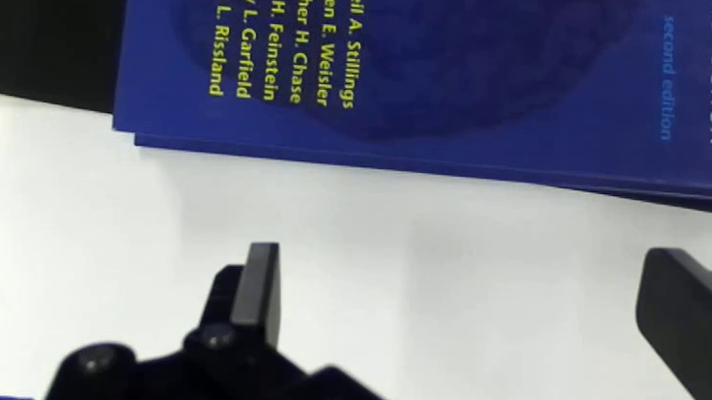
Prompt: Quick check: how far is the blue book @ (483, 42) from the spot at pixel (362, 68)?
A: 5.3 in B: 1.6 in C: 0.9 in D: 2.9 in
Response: B

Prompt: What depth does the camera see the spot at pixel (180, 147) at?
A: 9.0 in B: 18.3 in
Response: A

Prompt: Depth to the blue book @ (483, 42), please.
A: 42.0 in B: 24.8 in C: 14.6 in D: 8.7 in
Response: D

